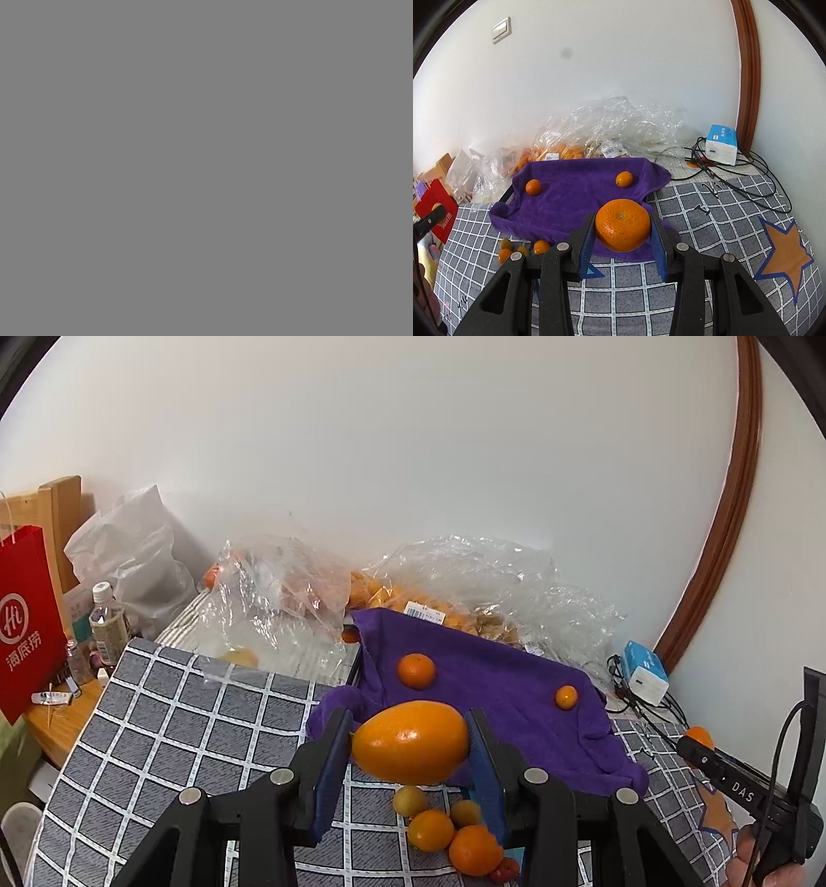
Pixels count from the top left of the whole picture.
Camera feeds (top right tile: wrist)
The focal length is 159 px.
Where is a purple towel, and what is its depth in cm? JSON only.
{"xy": [573, 201], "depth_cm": 30.6}
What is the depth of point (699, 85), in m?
0.39
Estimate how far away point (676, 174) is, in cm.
34.6
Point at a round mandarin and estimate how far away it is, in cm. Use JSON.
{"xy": [622, 224], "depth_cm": 9.9}
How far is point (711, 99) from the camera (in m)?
0.41
